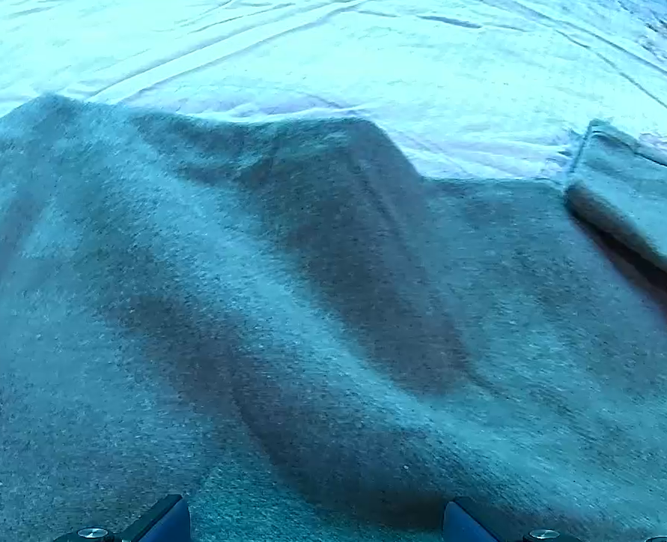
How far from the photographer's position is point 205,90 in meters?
0.304

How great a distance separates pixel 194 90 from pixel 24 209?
132mm

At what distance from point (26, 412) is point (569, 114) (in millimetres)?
358

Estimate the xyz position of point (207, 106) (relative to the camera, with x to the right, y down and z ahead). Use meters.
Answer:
(-0.067, -0.091, 0.292)

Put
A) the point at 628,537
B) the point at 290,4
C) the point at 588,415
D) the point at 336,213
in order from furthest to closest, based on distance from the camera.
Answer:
the point at 290,4, the point at 336,213, the point at 588,415, the point at 628,537

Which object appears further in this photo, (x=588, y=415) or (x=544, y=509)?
(x=588, y=415)

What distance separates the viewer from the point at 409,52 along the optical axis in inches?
14.64

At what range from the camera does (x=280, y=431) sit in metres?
0.160

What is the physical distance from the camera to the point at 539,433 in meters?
0.173

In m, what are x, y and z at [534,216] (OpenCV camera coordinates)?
(0.089, -0.026, 0.239)

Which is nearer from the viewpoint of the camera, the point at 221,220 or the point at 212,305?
the point at 212,305

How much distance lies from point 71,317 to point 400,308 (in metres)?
0.115

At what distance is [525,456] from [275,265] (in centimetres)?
10.8

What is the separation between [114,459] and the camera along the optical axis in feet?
0.495

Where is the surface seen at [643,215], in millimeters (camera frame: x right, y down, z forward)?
(150, -33, 243)

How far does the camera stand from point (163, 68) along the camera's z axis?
319 millimetres

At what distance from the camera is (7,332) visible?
0.560 feet

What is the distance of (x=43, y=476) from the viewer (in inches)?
5.63

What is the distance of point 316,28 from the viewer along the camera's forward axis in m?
0.378

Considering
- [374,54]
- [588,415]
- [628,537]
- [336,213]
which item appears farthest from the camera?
[374,54]

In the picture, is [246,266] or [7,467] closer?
[7,467]

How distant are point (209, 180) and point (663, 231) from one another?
0.683ft
